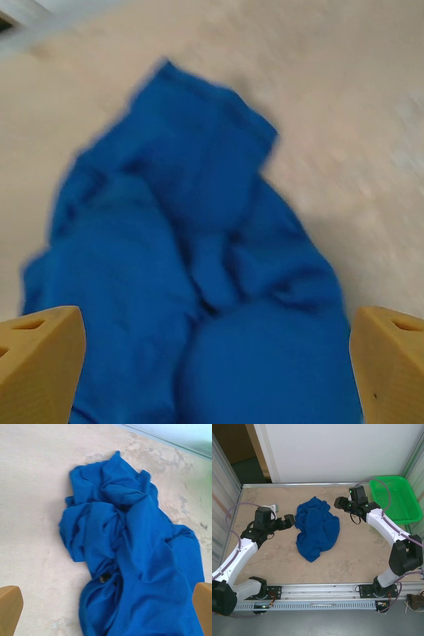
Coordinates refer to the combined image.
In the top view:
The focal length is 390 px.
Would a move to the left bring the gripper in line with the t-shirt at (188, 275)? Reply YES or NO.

YES

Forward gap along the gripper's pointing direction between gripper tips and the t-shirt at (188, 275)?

Roughly 144 millimetres

